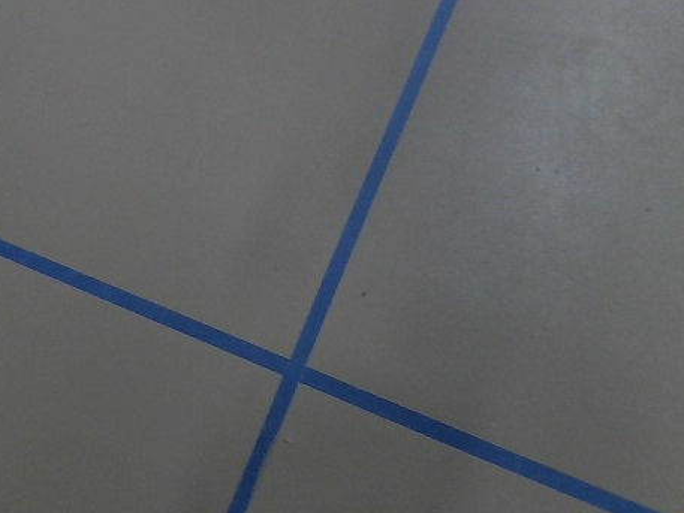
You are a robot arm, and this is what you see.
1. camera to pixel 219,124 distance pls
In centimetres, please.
44.2
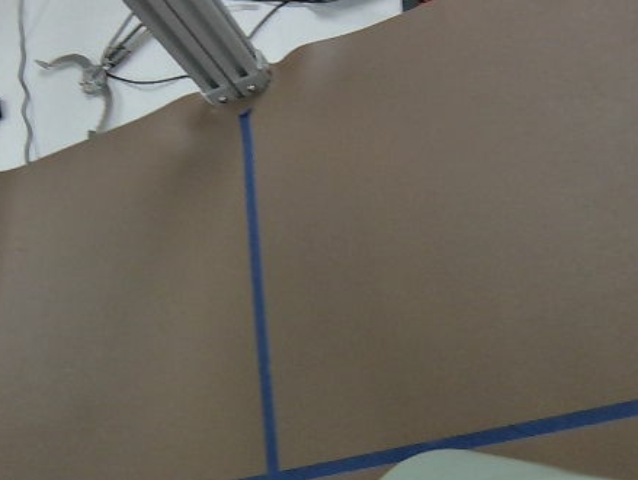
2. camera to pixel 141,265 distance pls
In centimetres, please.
64.2
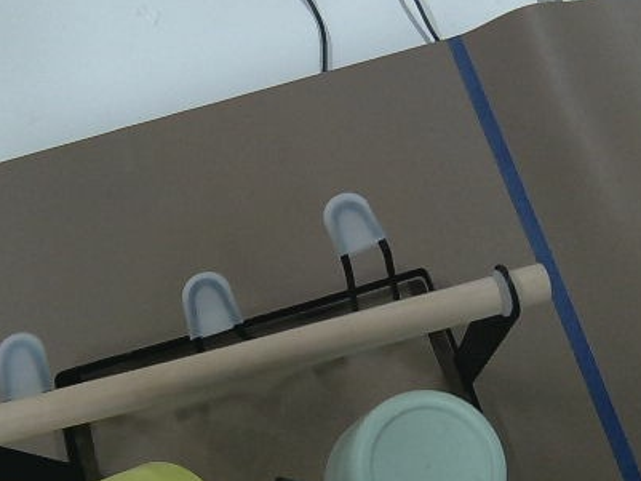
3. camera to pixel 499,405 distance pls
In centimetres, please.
42.2
